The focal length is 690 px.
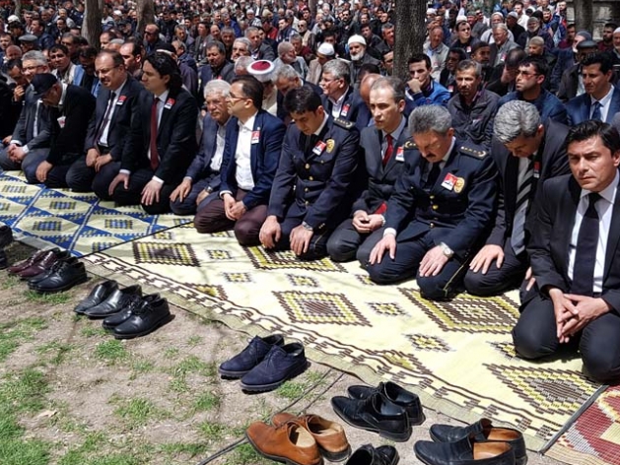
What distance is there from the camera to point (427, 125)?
14.9 ft

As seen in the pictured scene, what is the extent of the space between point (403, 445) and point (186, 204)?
381cm

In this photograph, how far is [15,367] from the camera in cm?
395

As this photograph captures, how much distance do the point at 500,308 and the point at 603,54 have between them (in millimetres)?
3205

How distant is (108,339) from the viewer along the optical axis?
4.25 metres

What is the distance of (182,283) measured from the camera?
5.03m

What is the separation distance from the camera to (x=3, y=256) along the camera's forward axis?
214 inches

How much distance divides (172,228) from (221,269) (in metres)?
1.17

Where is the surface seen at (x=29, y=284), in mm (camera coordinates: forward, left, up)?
(4955, 2000, -365)

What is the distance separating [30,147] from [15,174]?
40 cm

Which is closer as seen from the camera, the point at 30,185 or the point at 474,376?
the point at 474,376

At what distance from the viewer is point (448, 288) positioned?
4685 millimetres

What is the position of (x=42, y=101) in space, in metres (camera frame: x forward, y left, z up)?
(7.74, 3.03, 1.48)

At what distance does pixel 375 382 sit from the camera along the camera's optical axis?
3.71 meters

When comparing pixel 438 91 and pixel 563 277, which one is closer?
pixel 563 277

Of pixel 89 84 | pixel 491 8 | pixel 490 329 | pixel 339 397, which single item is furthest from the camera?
pixel 491 8

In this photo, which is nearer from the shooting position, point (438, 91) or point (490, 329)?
point (490, 329)

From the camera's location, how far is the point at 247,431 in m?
3.28

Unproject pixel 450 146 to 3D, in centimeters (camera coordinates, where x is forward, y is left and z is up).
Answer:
(485, -99, 61)

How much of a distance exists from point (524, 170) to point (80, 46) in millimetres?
7301

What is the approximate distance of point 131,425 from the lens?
11.2 ft

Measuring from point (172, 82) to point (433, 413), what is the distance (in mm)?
4481

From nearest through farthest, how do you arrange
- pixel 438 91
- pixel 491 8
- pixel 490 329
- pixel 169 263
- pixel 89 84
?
pixel 490 329
pixel 169 263
pixel 438 91
pixel 89 84
pixel 491 8
